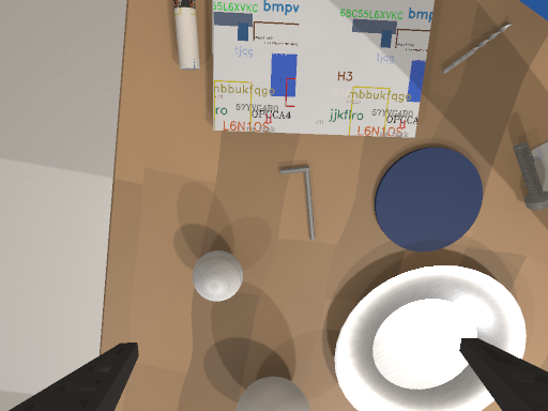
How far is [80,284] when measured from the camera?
1.09m

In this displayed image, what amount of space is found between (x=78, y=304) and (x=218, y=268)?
3.401 feet

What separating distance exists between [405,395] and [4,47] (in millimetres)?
1134

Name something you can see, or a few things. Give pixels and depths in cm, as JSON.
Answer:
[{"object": "plate", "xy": [423, 340], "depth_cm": 33.4}, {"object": "ball", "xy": [217, 275], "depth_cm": 27.2}, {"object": "bolt", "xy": [531, 179], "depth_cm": 28.6}, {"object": "battery", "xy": [186, 34], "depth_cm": 24.7}, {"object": "hex key", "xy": [307, 194], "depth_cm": 29.2}, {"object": "coaster", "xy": [428, 199], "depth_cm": 29.7}]

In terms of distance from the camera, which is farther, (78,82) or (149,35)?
(78,82)

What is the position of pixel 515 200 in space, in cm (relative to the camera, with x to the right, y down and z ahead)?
(20.2, -0.4, 30.4)

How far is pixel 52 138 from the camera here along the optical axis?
97.4 cm

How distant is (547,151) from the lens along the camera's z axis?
0.29 meters

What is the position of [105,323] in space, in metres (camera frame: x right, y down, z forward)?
(-0.149, 0.105, 0.321)

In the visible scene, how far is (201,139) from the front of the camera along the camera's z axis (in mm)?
281

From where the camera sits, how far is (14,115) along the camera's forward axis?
95.4 centimetres

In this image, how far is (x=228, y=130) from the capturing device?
26.9 cm

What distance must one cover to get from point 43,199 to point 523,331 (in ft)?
3.67

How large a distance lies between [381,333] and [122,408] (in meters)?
0.26

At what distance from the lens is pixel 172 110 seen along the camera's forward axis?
10.80 inches

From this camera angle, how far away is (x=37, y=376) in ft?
3.86

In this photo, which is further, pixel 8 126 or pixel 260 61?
pixel 8 126

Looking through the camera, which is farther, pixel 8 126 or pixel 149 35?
pixel 8 126
